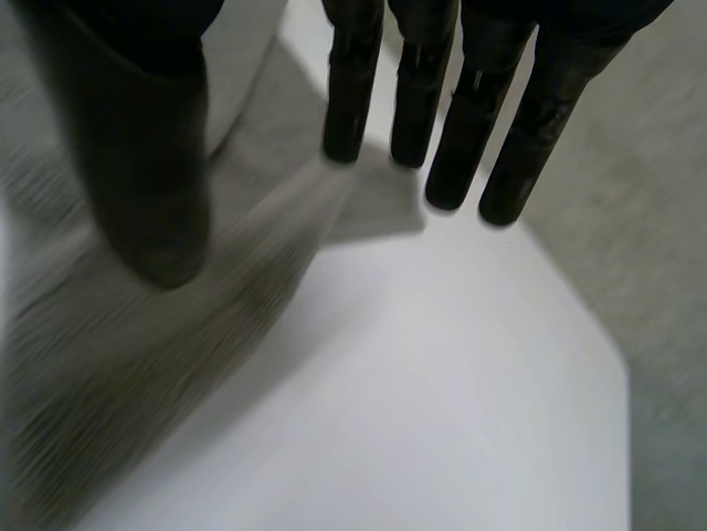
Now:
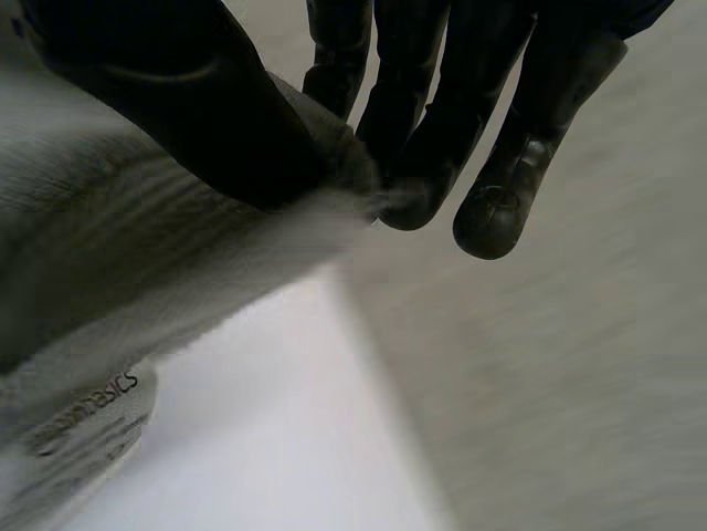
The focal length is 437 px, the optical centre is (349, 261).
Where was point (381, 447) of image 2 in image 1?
[543, 250]
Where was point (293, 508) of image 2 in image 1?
[498, 288]
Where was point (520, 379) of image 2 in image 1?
[685, 150]
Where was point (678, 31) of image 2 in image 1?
out of view
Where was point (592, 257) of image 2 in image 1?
out of view
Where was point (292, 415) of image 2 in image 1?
[472, 223]
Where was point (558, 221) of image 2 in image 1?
out of view
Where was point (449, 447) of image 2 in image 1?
[612, 234]
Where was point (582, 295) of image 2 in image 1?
out of view
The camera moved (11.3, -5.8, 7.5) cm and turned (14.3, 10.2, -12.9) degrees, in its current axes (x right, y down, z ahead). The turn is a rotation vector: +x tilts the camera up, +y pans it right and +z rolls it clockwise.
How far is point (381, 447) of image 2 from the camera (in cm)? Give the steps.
In image 1: (543, 250)
Lens distortion: small
With the camera's turn undone = (543, 250) rotated by (-14.3, -10.2, 12.9) degrees = (447, 392)
Shift in x = 447 − 381 = 66 px
Pixels from centre = 447 − 349 = 98 px
Depth = (focal length × move right − pixels from centre × move ahead) / shift = (437 × 11.3 − 98 × 7.5) / 66 = (4938.1 − 735) / 66 = 4203.1 / 66 = 63.7 cm
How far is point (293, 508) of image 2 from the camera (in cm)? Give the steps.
In image 1: (498, 288)
Lens distortion: small
With the camera's turn undone = (498, 288) rotated by (-14.3, -10.2, 12.9) degrees = (399, 422)
Shift in x = 399 − 293 = 106 px
Pixels from centre = 399 − 349 = 50 px
Depth = (focal length × move right − pixels from centre × move ahead) / shift = (437 × 11.3 − 50 × 7.5) / 106 = (4938.1 − 375) / 106 = 4563.1 / 106 = 43.0 cm
